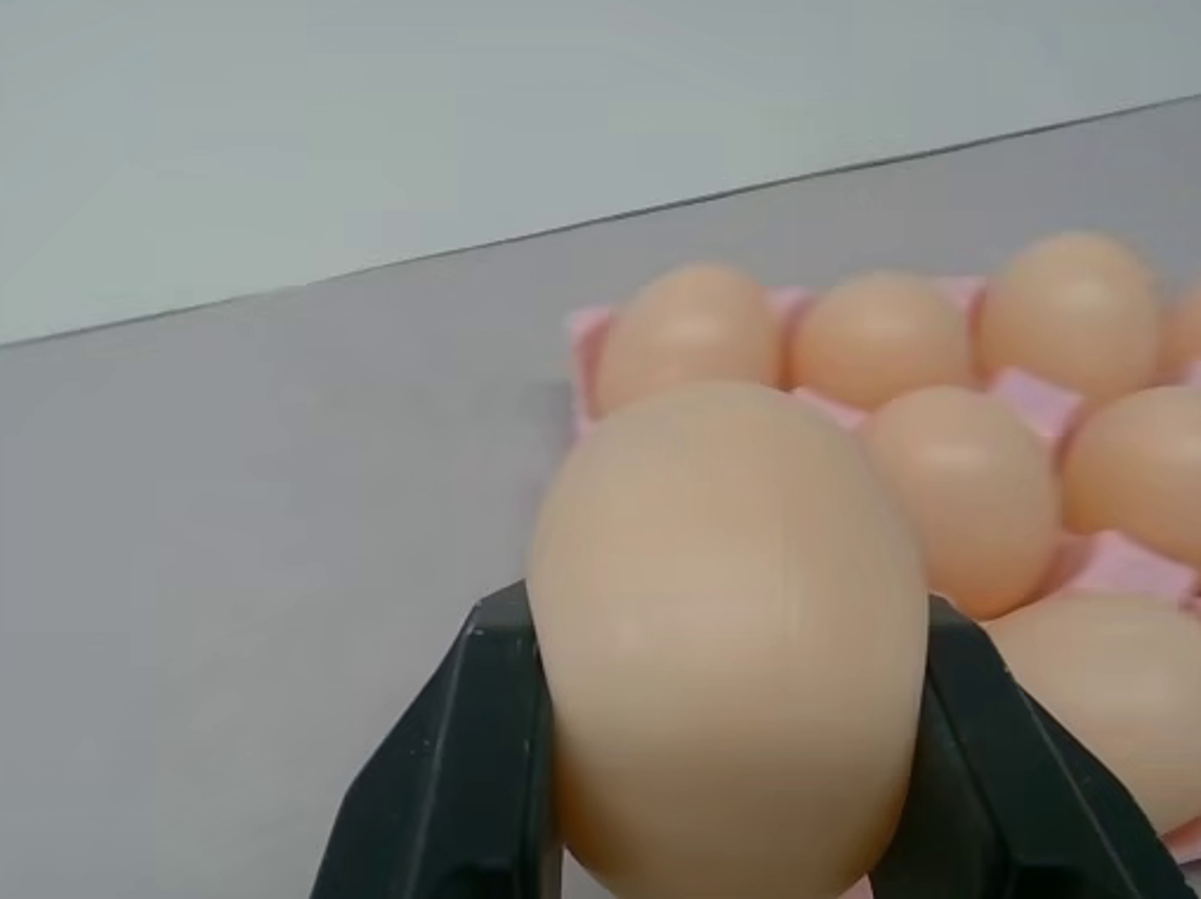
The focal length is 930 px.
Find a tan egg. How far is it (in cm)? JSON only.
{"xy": [720, 574], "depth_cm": 6.9}
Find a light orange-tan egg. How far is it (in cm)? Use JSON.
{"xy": [1171, 468], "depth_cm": 16.3}
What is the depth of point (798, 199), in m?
0.29
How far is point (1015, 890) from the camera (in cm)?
6.1
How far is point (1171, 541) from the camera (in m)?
0.16
